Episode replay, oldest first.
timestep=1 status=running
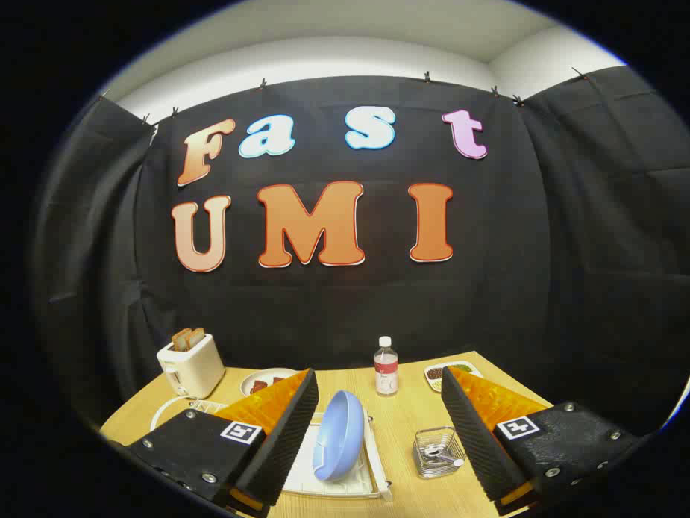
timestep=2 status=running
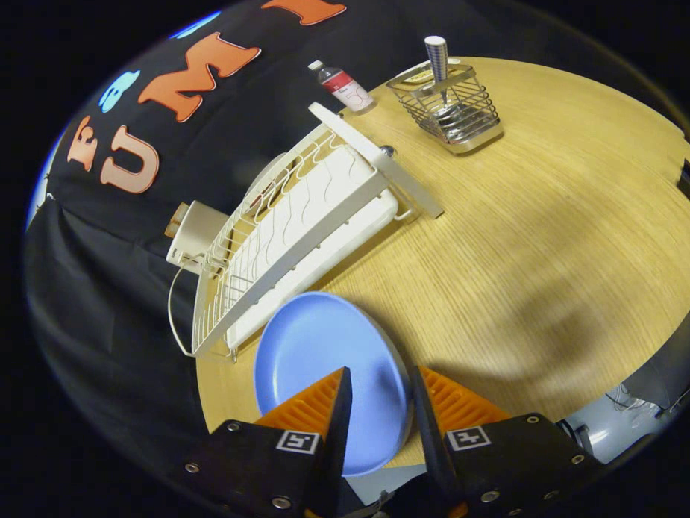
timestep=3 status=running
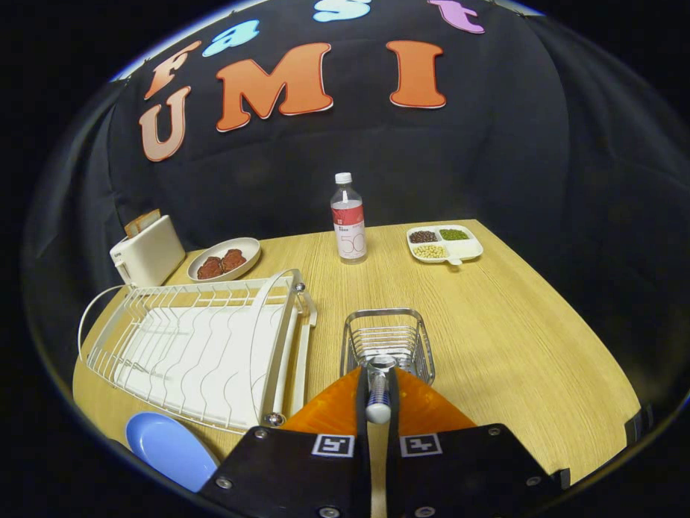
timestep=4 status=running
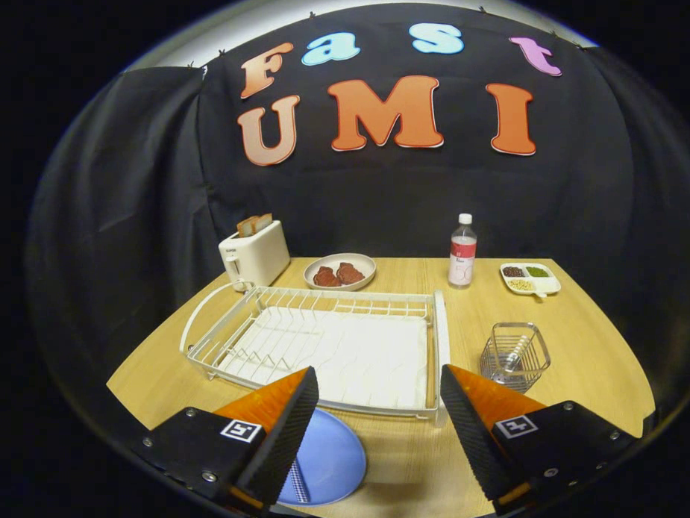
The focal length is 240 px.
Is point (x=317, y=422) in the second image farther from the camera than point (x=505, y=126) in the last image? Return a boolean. False
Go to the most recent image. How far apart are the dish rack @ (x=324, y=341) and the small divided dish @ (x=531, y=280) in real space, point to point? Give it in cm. 49 centimeters
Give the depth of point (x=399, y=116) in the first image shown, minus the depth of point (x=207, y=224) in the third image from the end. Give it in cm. 18 centimeters
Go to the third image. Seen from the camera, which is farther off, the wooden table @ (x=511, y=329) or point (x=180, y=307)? Point (x=180, y=307)
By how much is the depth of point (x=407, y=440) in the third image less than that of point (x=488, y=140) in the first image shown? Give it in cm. 68 centimeters
